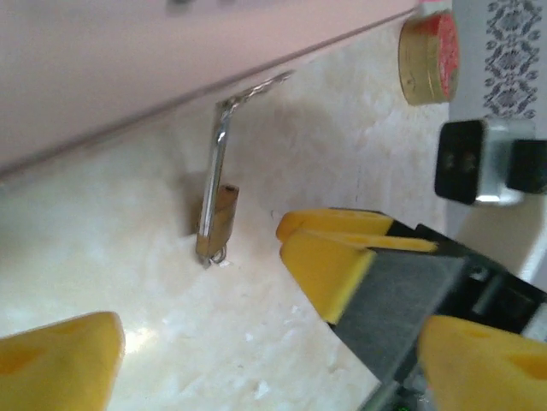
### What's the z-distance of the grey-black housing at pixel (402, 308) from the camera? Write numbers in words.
Thirteen centimetres

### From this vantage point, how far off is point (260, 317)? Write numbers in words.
Twenty-two centimetres

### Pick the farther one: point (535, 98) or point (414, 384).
Point (535, 98)

